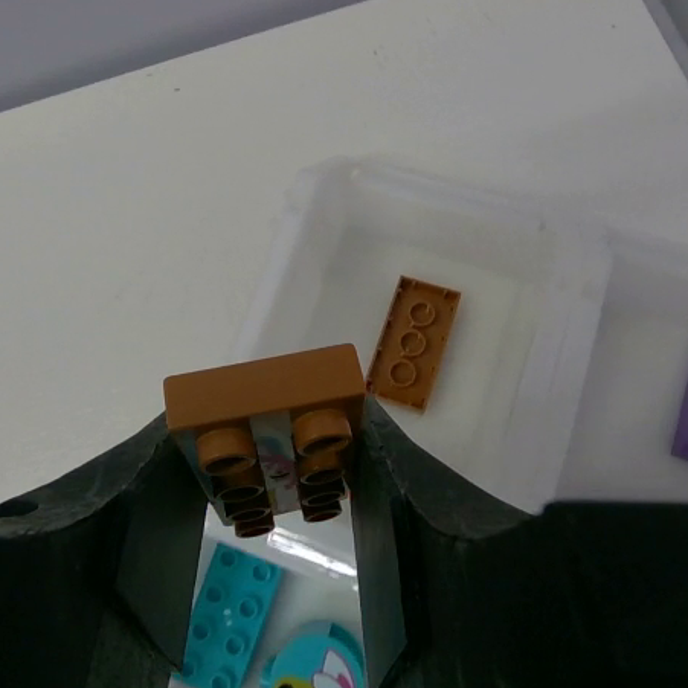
If an object sitting exactly at the photo's centre swapped places with the white tray located at (449, 191), which way would the white tray located at (449, 191) move, right or left? Left.
If you had to point to where the cyan plate located at (231, 615) isn't, would you point left or right of centre? Right.
Would cropping away the left half of this picture keep the part of the white tray located at (449, 191) in view? Yes.
